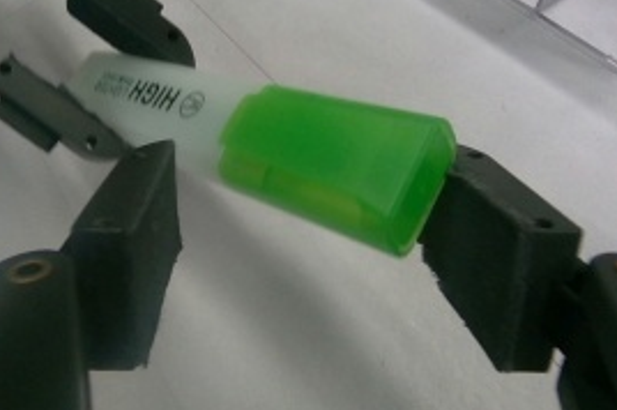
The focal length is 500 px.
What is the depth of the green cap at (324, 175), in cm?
9.4
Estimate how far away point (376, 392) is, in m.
0.14
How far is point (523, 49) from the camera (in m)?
0.19
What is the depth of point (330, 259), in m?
0.16
